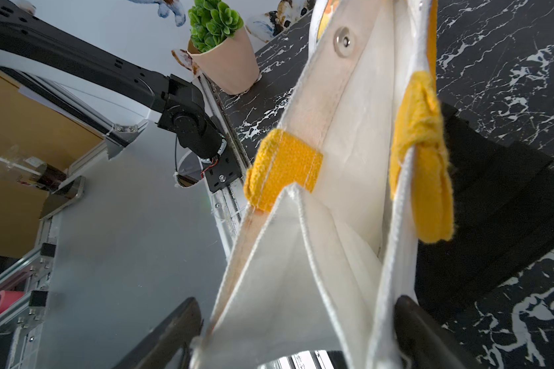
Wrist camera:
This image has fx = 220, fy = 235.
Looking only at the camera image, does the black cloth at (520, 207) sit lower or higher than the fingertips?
higher

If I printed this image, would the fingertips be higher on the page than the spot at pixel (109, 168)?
no

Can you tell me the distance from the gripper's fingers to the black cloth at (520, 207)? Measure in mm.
304 millimeters

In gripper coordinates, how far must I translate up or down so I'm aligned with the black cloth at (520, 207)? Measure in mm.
down: 52 millimeters

